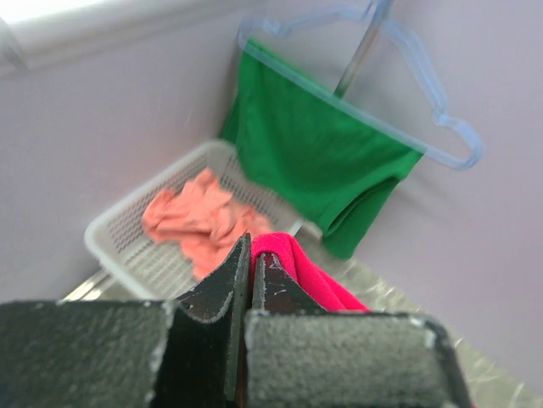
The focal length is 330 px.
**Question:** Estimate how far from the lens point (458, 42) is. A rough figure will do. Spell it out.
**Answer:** forty-three centimetres

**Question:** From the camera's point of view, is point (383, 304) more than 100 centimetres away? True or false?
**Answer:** false

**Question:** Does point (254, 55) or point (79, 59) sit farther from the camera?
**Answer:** point (254, 55)

